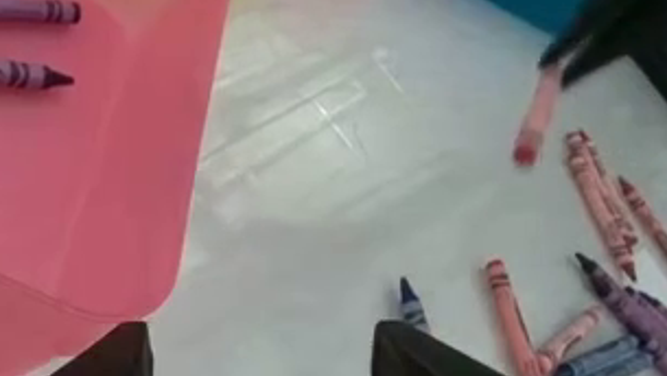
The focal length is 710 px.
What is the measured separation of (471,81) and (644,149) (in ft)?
0.807

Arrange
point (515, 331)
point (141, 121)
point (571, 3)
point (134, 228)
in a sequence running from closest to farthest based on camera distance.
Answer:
1. point (134, 228)
2. point (141, 121)
3. point (515, 331)
4. point (571, 3)

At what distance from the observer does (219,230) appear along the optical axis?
0.860 feet

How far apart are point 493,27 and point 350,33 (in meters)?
0.201

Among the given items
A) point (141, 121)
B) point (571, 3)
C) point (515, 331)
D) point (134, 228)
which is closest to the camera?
point (134, 228)

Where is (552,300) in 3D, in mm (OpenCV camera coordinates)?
(115, 62, 407)

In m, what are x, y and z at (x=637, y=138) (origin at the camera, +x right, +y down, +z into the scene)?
(0.254, -0.040, 0.668)

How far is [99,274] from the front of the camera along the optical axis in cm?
18.4

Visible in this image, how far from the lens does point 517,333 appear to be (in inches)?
13.51

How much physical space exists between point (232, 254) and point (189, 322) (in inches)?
1.49

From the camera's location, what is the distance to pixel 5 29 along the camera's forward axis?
0.238m

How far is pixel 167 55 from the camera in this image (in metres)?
0.243

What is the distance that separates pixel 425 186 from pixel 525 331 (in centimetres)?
8.6

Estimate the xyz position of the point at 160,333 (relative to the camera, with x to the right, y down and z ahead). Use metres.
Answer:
(-0.055, 0.046, 0.218)

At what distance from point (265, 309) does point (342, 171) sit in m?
0.100

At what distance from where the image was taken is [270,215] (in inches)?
11.25

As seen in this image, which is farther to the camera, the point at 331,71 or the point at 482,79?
the point at 482,79

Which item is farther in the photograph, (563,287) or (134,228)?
(563,287)

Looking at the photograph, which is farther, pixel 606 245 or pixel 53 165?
pixel 606 245

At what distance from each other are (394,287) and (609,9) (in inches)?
5.87

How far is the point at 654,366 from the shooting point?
1.451ft

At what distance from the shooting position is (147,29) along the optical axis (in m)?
0.280

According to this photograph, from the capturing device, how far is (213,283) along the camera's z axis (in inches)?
9.66
